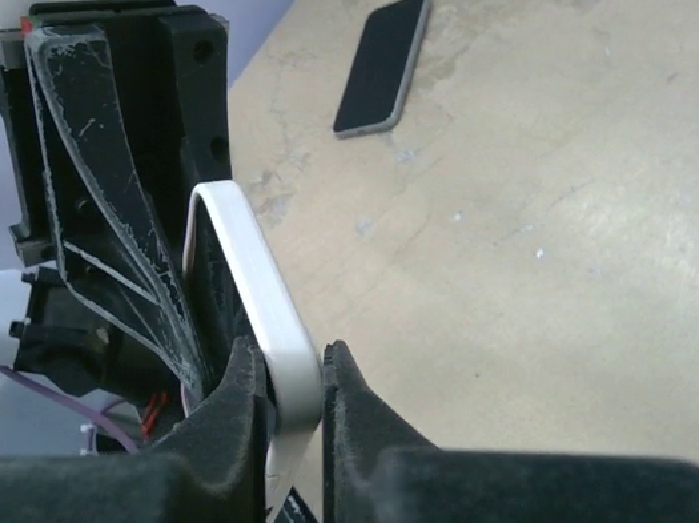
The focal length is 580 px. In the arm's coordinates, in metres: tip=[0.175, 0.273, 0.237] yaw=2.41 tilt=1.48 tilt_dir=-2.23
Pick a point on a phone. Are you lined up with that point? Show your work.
Phone: pixel (370, 109)
Going straight down, the gripper lands at: (298, 350)
Gap right in the image ≈ -0.086 m (as if seen from straight overhead; perspective puts the point's pixel right of the landing spot)
Gap up in the image ≈ 0.345 m
Image right, in the arm's axes = (cos(yaw), sin(yaw)) = (cos(2.41), sin(2.41)) = (-0.744, 0.668)
Image up, in the arm's axes = (-sin(yaw), cos(yaw)) = (-0.668, -0.744)
Move = gap right × image right + gap up × image up = -0.086 × (-0.744, 0.668) + 0.345 × (-0.668, -0.744) = (-0.166, -0.314) m
New position = tip + move = (0.175, 0.273) + (-0.166, -0.314) = (0.009, -0.041) m
Distance to move = √((-0.166)² + (-0.314)²) = 0.355 m
Lined up (within 0.02 m)? 0.355 ≥ 0.02, so no
